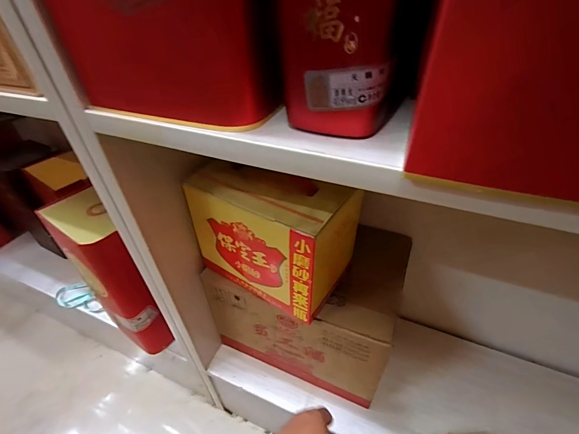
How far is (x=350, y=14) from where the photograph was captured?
0.507 feet

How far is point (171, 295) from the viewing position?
0.42m

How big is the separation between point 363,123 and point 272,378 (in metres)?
0.52

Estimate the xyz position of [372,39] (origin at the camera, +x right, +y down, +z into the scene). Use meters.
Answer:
(0.044, -0.095, 0.162)

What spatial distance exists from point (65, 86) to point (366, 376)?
0.49m

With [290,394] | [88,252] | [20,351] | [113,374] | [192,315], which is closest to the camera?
[88,252]

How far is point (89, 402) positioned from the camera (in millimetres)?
746

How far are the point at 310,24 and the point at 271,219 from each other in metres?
0.19

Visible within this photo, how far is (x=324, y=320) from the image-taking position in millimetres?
401

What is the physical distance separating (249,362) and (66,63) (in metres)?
0.54

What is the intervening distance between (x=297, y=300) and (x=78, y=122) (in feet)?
0.95

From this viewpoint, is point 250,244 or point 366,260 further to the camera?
point 366,260

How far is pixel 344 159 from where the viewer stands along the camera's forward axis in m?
0.18

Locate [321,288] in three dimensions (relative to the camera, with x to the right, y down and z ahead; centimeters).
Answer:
(3.9, 8.7, 37.2)

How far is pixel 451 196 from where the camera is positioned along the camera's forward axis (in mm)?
167

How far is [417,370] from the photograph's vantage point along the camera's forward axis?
561 millimetres

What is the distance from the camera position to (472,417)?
1.692ft

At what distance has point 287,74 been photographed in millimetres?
194

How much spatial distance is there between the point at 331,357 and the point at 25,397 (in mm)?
850

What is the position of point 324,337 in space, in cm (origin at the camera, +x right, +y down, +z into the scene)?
(4.8, 16.8, 42.3)

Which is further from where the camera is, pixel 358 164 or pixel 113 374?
pixel 113 374

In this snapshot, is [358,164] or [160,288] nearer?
[358,164]

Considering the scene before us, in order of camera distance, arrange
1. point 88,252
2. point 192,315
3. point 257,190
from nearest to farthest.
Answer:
point 257,190 → point 88,252 → point 192,315
